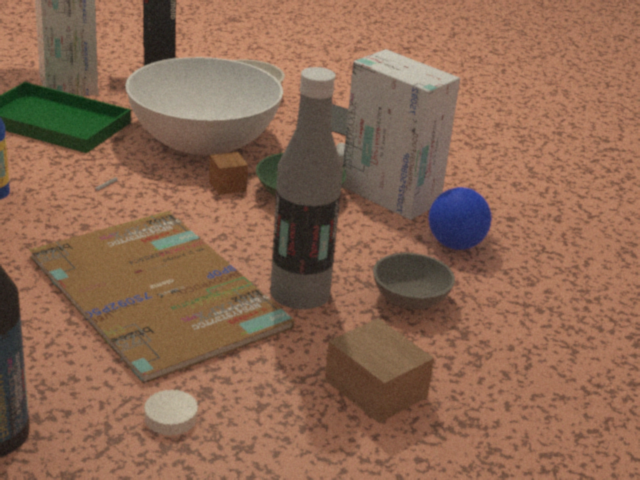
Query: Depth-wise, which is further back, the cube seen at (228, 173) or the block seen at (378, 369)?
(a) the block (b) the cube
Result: b
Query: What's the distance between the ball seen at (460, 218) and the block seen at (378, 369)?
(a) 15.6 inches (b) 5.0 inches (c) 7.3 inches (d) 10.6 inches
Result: d
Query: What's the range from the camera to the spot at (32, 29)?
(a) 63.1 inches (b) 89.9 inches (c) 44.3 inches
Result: a
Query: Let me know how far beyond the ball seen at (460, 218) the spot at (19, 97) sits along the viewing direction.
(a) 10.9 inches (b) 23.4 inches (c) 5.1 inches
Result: a
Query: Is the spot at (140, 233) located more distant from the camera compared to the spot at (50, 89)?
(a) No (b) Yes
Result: a
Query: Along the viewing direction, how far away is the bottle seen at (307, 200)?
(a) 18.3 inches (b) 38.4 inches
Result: b
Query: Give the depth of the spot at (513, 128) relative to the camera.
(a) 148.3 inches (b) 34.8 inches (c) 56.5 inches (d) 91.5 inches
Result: c
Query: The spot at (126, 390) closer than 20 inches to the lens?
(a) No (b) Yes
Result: a
